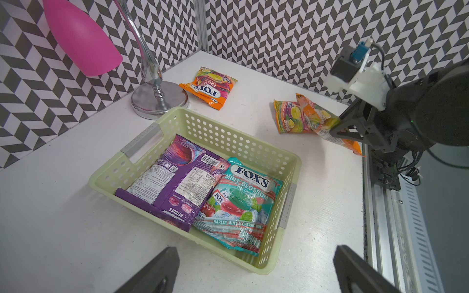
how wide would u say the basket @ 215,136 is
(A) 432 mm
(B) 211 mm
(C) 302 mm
(B) 211 mm

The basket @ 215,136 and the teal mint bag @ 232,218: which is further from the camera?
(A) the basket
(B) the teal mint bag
(A) the basket

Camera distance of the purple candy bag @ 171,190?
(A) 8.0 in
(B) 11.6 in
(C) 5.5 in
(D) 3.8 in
(B) 11.6 in

